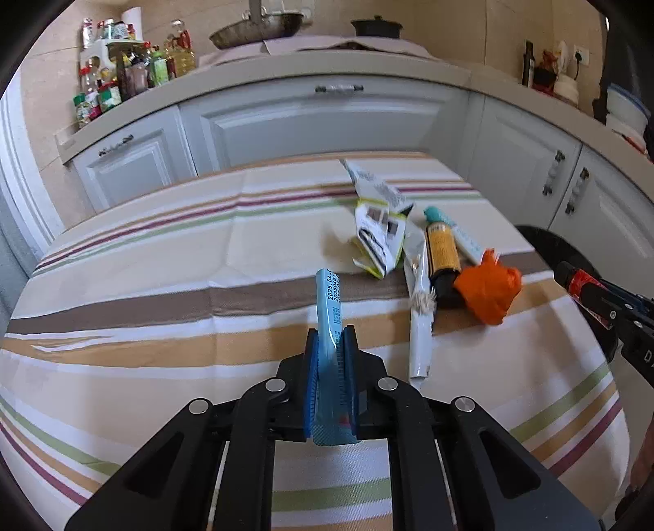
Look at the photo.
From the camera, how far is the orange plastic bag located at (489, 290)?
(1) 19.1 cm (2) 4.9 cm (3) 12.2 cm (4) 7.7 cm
(3)
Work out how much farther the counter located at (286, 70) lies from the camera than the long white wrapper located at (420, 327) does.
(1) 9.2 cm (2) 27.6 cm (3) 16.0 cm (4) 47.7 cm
(2)
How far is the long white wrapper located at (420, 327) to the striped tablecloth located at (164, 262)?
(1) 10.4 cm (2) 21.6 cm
(2)
